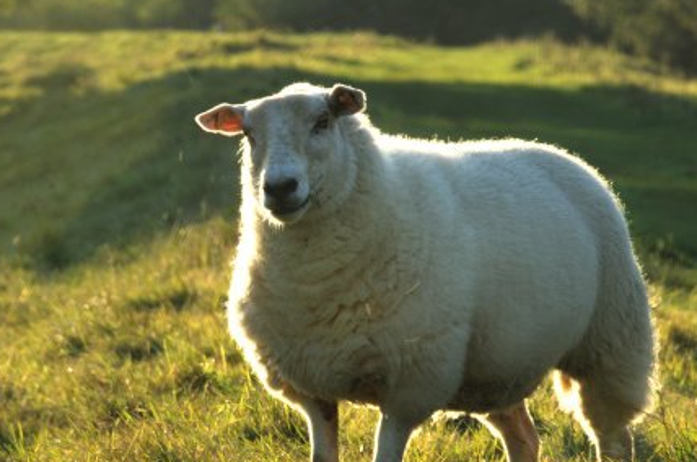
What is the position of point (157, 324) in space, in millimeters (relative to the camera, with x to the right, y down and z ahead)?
(-1427, 698, 21356)

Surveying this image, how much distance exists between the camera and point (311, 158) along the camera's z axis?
12.6 metres

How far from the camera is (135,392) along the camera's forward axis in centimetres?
1774

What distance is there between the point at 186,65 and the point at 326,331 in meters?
46.7

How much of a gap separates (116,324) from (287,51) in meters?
41.2

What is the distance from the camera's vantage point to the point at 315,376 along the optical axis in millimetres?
12448

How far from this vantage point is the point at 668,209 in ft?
120

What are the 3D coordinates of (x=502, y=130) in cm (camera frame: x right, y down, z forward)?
(239, -155, 4471)

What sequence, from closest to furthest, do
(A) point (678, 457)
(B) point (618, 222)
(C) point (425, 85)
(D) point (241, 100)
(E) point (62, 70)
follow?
(A) point (678, 457)
(B) point (618, 222)
(D) point (241, 100)
(C) point (425, 85)
(E) point (62, 70)

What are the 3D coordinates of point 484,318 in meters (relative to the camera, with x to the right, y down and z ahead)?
(0.60, 0.39, 12.77)

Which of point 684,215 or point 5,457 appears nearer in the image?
point 5,457

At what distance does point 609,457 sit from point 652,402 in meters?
0.82

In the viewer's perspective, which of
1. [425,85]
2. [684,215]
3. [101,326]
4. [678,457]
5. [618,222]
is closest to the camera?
[678,457]

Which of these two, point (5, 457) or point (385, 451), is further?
point (5, 457)

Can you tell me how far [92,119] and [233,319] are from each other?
39.2 metres

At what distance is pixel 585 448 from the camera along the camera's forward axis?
609 inches

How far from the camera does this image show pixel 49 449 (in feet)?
51.9

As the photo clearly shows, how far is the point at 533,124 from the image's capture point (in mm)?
46988

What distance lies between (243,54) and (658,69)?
14.4 m

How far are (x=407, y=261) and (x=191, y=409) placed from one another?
3890mm

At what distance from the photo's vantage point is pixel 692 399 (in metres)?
17.9

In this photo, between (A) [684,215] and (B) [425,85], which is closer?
(A) [684,215]

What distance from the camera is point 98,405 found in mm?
17513
